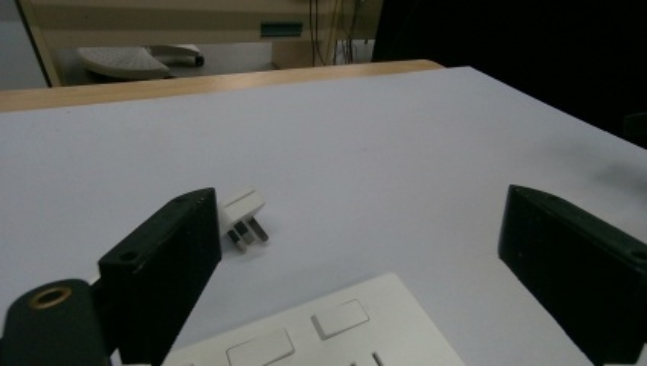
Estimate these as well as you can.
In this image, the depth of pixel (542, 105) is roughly 57.3 centimeters.
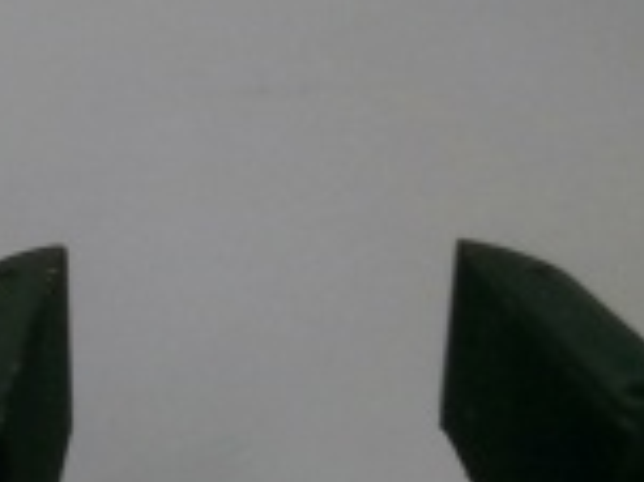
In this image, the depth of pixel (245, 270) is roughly 23.4 centimeters.
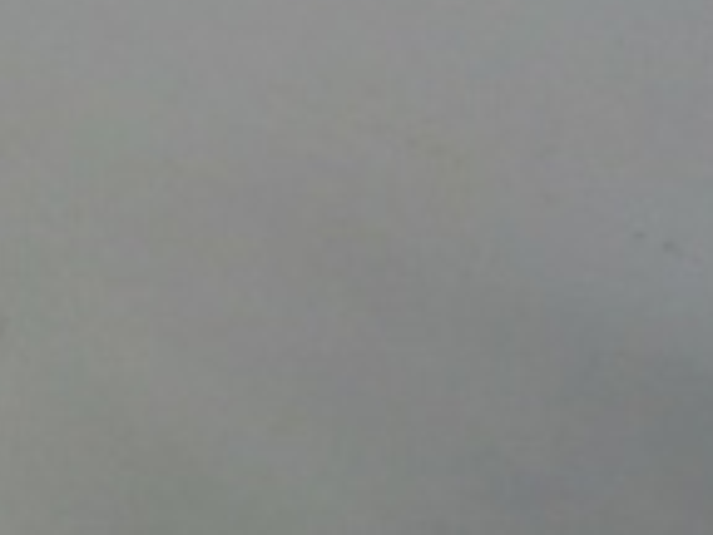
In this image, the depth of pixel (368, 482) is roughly 15.9 centimeters.
